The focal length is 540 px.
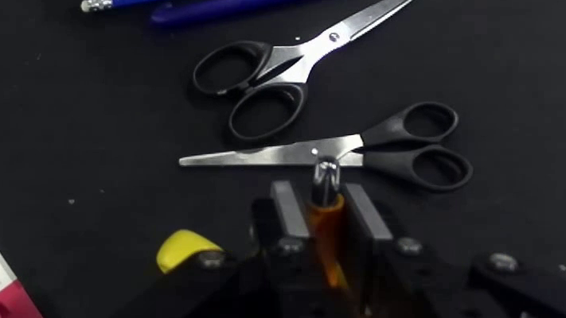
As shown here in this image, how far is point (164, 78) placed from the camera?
0.299 meters

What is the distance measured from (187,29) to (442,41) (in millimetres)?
146

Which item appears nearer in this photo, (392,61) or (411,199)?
(411,199)

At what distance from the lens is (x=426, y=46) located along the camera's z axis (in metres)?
0.322

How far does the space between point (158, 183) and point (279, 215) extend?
0.148m

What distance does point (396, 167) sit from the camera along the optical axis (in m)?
0.283

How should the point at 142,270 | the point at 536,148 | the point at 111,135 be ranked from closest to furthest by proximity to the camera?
the point at 142,270
the point at 111,135
the point at 536,148

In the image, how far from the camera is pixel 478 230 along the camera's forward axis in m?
0.283

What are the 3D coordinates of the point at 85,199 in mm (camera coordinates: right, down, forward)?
(-101, 21, 268)

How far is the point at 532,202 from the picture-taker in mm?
291

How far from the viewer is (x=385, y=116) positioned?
0.990 ft

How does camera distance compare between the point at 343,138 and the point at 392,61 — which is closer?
the point at 343,138

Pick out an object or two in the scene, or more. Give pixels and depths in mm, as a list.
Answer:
- slim orange stick [326, 215]: 160 mm

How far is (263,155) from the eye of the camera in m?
0.282

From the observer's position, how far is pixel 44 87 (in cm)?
29.1

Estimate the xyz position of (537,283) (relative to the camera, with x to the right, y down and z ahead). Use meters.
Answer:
(0.052, 0.026, 0.120)

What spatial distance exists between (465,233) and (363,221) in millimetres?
154

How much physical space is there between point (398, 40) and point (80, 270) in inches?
8.46
